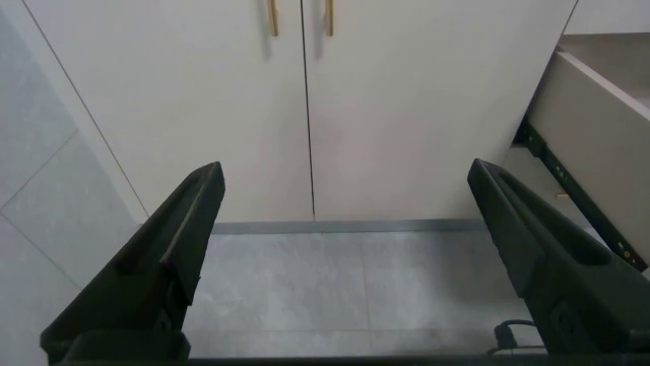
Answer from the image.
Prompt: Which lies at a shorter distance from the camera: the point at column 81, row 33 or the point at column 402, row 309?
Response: The point at column 81, row 33

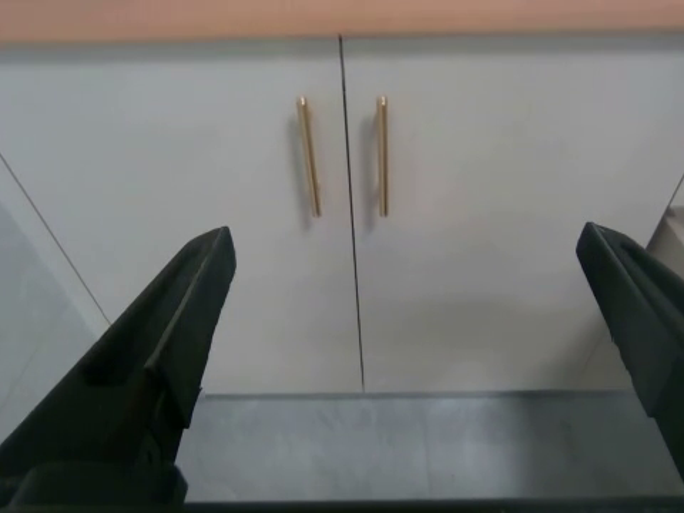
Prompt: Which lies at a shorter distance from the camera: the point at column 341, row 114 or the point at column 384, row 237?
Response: The point at column 341, row 114

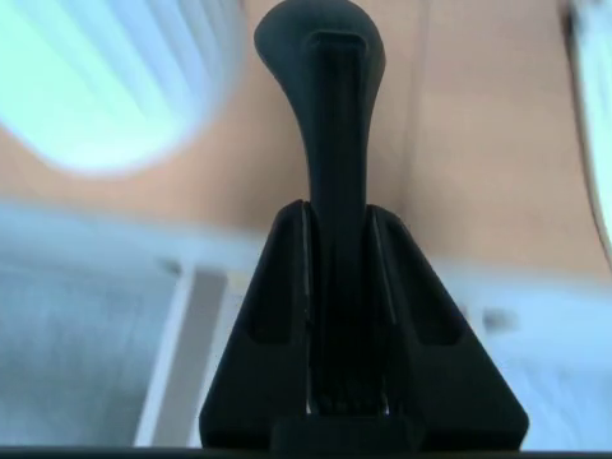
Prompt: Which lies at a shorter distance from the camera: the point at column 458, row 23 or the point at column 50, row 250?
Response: The point at column 458, row 23

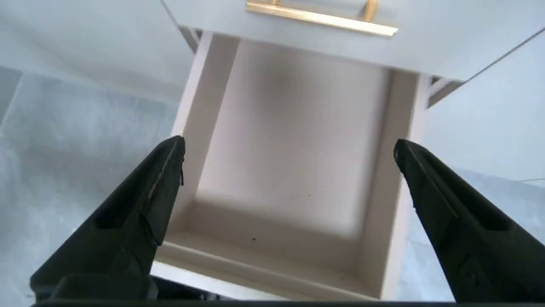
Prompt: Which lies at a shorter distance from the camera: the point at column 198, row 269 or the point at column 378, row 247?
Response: The point at column 198, row 269

